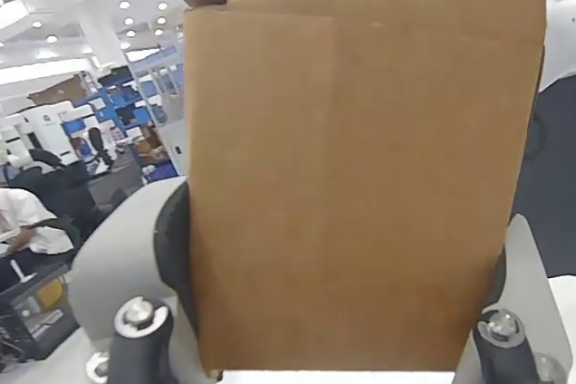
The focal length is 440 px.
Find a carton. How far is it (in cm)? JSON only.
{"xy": [357, 168], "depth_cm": 10.1}
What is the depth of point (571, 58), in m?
0.477
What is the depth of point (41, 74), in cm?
649.5
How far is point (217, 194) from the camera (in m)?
0.103
